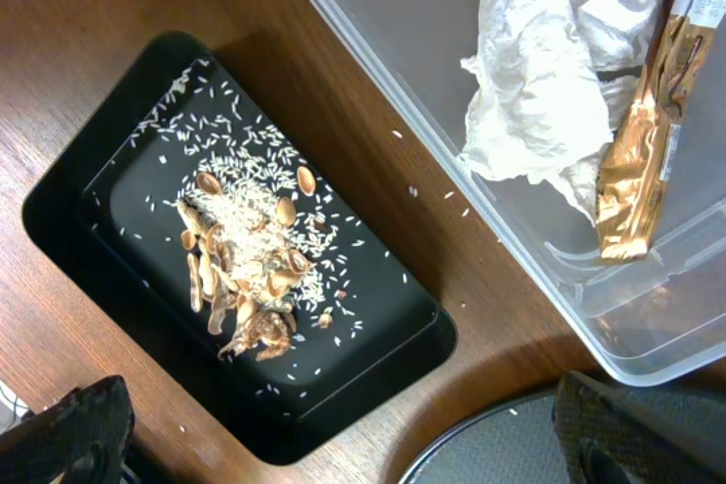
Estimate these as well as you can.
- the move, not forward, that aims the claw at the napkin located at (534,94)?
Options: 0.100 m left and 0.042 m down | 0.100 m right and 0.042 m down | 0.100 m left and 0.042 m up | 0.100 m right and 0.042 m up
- 0.100 m right and 0.042 m up
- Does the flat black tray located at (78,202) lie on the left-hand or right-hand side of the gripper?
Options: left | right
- left
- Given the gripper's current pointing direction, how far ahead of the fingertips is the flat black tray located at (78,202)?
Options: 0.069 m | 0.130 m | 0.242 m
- 0.242 m
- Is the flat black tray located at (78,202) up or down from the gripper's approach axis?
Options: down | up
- down
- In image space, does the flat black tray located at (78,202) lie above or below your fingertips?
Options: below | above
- above
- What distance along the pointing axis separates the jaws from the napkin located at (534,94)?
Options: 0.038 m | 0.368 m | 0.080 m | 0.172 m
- 0.172 m
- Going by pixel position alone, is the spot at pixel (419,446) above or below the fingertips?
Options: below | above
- below
